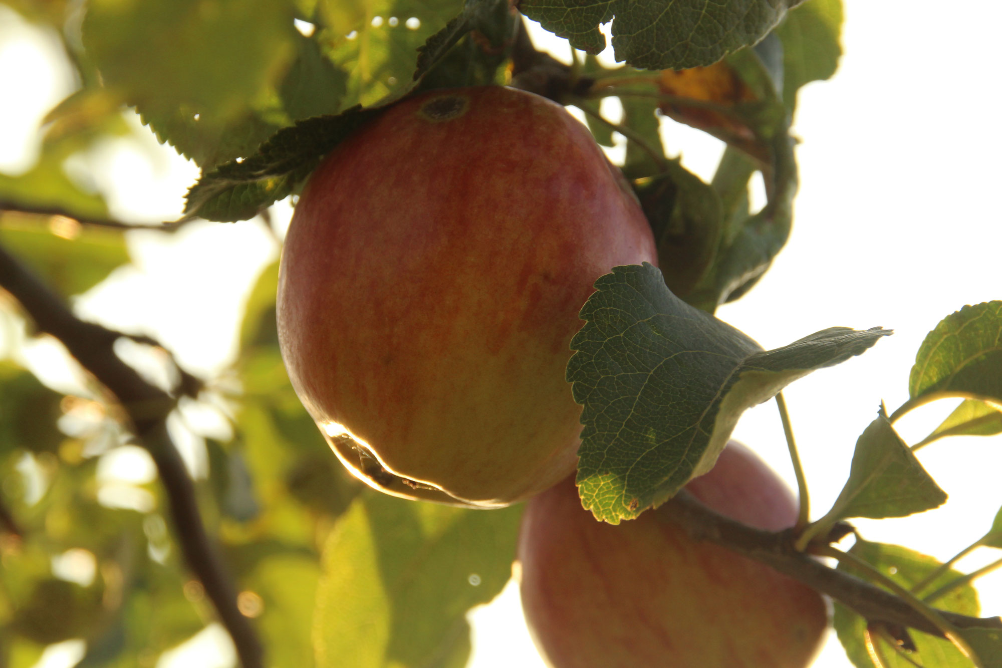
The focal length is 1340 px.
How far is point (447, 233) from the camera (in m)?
0.230
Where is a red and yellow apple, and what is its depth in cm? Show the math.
Pixel: (452, 291)
Edges: (404, 495), (500, 89)
Size in the image = √((500 − 404)² + (495 − 89)²) = 417 px
Real size ≈ 7.3 cm
Distance from the camera = focal length × real size / size in the image = 1340 × 7.3 / 417 = 23.5 cm
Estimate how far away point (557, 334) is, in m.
0.233
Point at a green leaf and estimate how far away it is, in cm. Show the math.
Pixel: (669, 387)
Edges: (582, 438), (883, 330)
Size in the image = √((883 − 582)² + (438 − 330)²) = 320 px
Real size ≈ 5.3 cm
Distance from the camera = focal length × real size / size in the image = 1340 × 5.3 / 320 = 22.2 cm
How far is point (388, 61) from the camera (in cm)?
27.4
